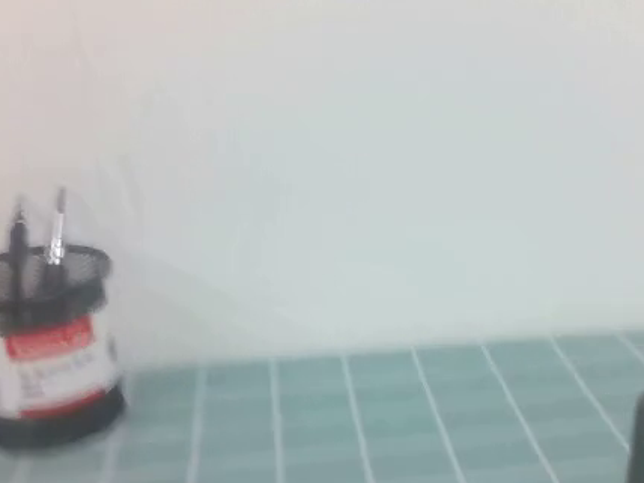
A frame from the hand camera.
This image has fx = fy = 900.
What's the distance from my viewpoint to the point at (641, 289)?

Around 61.1 centimeters.

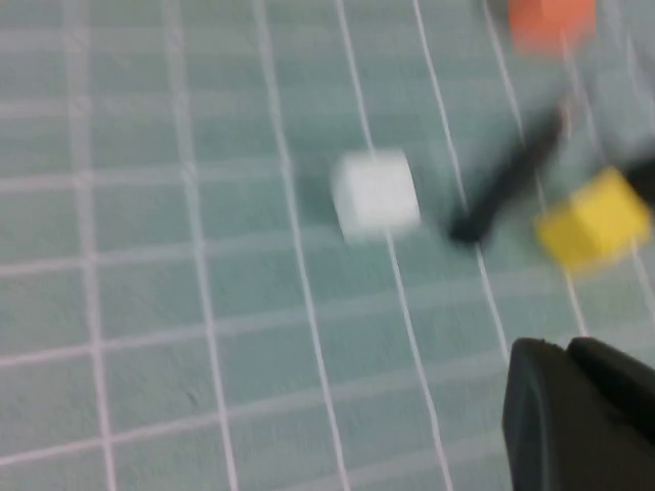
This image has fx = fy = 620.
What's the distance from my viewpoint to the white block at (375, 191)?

Around 31.0 centimeters.

